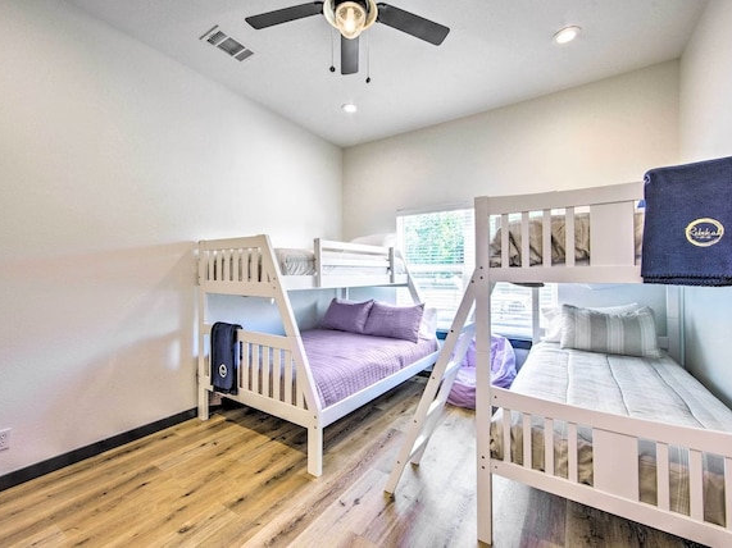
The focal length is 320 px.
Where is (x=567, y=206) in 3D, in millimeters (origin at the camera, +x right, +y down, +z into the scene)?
(761, -254, 1197)

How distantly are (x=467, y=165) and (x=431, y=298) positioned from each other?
147 cm

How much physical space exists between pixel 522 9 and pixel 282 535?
10.2 ft

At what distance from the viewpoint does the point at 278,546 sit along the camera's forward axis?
53.9 inches

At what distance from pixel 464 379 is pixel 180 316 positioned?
2438mm

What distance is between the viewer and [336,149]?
4.11 meters

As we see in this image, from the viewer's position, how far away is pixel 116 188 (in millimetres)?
2197

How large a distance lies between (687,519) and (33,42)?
12.1 ft

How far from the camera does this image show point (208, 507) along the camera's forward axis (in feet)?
5.27

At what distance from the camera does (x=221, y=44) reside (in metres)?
2.32

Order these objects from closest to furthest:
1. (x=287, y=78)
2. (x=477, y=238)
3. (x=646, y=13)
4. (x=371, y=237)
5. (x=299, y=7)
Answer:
(x=477, y=238) → (x=299, y=7) → (x=646, y=13) → (x=287, y=78) → (x=371, y=237)

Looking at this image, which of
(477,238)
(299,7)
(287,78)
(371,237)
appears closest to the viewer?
(477,238)

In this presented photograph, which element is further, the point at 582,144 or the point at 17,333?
the point at 582,144

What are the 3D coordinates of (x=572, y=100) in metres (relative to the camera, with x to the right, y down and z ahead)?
(1.82, -1.52, 2.79)

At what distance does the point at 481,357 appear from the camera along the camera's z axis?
140cm

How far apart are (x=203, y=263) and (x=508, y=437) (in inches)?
93.2

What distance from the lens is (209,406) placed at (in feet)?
8.68

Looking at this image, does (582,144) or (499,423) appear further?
(582,144)

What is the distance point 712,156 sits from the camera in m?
1.87

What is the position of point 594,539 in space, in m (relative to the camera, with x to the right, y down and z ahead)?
(0.97, 1.13, 1.35)

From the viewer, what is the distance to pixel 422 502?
5.29ft

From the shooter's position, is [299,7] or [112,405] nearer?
[299,7]

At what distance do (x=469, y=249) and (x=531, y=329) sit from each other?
0.98 meters
